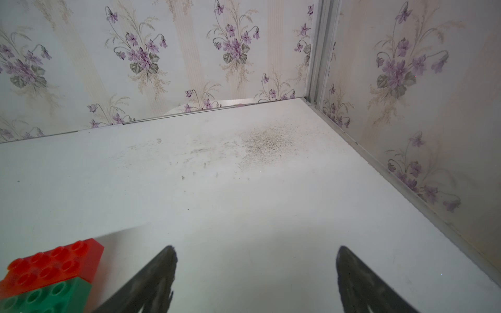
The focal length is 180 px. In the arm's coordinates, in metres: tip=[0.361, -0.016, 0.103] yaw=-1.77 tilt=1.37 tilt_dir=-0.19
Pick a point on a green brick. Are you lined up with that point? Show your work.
Green brick: at (61, 297)
Spot straight below the gripper: (258, 310)
Offset right in the image ≈ -0.152 m
Offset up in the image ≈ 0.000 m
Image right, in the arm's axes = (cos(yaw), sin(yaw)) = (cos(-1.77), sin(-1.77)) = (-0.198, -0.980)
Image up, in the arm's axes = (-sin(yaw), cos(yaw)) = (0.980, -0.198)
Move = offset right × image right + offset up × image up = -0.152 × (-0.198, -0.980) + 0.000 × (0.980, -0.198) = (0.030, 0.149) m
Target = tip + move = (0.361, -0.016) + (0.030, 0.149) = (0.391, 0.133) m
Distance to move = √(0.030² + 0.149²) = 0.152 m
Lined up (within 0.02 m)? 0.152 ≥ 0.02, so no
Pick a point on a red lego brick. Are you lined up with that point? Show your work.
Red lego brick: at (72, 261)
Spot straight below the gripper: (258, 310)
Offset right in the image ≈ -0.161 m
Offset up in the image ≈ 0.023 m
Image right, in the arm's axes = (cos(yaw), sin(yaw)) = (cos(-1.77), sin(-1.77)) = (-0.198, -0.980)
Image up, in the arm's axes = (-sin(yaw), cos(yaw)) = (0.980, -0.198)
Move = offset right × image right + offset up × image up = -0.161 × (-0.198, -0.980) + 0.023 × (0.980, -0.198) = (0.054, 0.153) m
Target = tip + move = (0.361, -0.016) + (0.054, 0.153) = (0.415, 0.137) m
Distance to move = √(0.054² + 0.153²) = 0.162 m
Lined up (within 0.02 m)? 0.162 ≥ 0.02, so no
